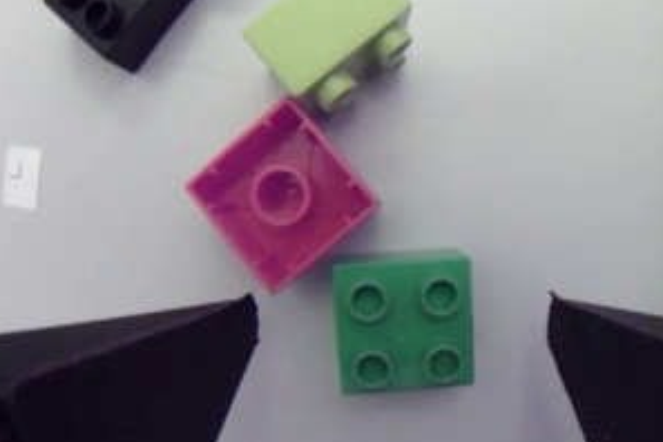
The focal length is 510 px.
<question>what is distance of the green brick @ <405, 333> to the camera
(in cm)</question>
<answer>11.1cm</answer>
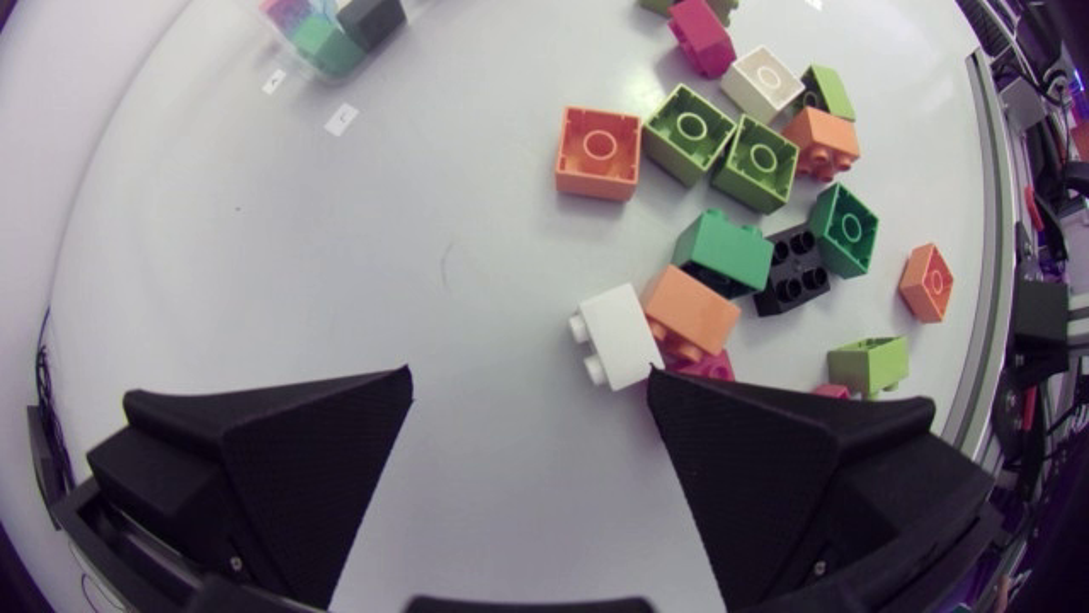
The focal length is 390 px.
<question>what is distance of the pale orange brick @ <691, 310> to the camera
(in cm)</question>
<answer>12.1cm</answer>
